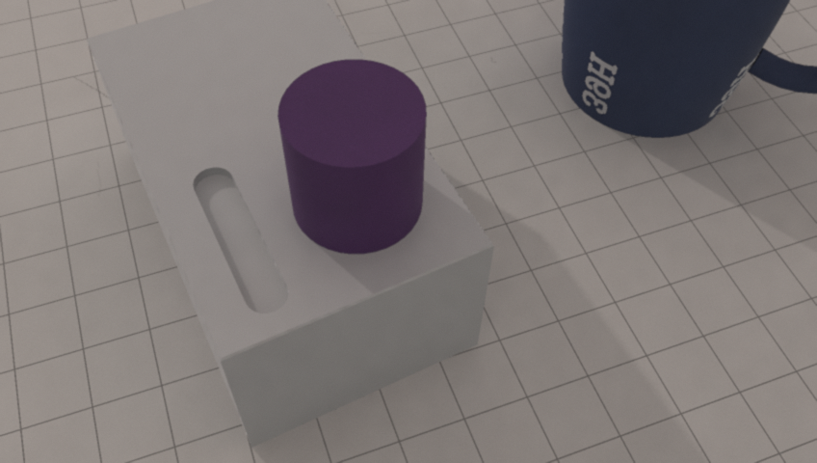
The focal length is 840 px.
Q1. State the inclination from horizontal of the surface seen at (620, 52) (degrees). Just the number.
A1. 85

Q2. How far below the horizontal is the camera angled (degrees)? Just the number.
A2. 54

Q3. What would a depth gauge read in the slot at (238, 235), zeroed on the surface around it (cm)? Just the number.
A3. 0.3

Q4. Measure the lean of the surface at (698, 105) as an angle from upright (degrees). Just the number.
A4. 7

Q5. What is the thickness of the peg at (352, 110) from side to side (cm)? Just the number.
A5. 3.5

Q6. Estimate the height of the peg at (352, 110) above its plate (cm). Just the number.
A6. 3.5

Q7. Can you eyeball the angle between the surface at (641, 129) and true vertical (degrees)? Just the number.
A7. 9

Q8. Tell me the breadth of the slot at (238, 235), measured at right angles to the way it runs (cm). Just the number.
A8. 1.1

